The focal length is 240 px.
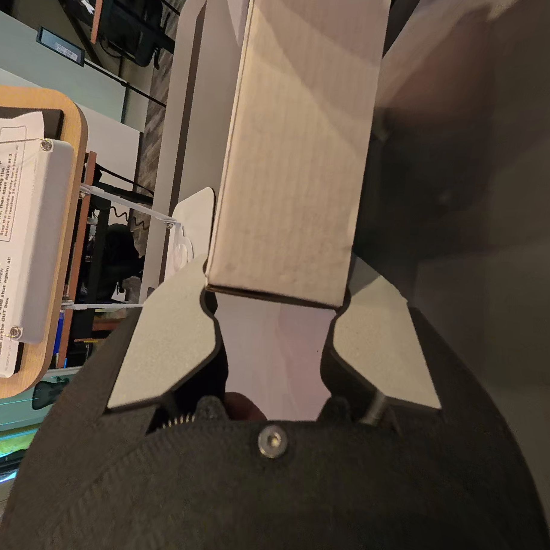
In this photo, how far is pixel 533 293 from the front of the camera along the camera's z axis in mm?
105

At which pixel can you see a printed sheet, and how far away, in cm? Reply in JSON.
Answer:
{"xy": [21, 233], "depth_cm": 25.7}

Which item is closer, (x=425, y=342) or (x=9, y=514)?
(x=9, y=514)

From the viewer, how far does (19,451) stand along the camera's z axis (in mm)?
3657

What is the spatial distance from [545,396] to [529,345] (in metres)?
0.020

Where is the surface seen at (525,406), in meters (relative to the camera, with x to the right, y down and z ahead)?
(0.106, 0.056, 0.103)

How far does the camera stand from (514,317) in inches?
4.27

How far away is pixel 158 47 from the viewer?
2243mm

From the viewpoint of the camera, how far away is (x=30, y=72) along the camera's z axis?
4284 millimetres

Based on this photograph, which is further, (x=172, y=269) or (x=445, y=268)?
(x=172, y=269)

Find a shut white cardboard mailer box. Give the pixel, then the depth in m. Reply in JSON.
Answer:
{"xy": [299, 159], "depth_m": 0.084}

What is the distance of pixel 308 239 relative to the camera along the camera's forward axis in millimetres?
85

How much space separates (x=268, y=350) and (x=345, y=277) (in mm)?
160

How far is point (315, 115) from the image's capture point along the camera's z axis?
0.083m

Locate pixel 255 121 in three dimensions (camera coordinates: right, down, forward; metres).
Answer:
(-0.007, -0.053, 0.083)

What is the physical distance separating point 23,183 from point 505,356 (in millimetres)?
425

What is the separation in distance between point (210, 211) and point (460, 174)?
293 millimetres

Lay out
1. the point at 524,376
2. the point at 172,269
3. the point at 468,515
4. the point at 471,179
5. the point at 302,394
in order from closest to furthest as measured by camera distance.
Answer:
the point at 468,515
the point at 524,376
the point at 471,179
the point at 302,394
the point at 172,269

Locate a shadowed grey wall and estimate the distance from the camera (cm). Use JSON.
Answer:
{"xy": [470, 203], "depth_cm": 12.5}

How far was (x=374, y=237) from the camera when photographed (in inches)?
6.37
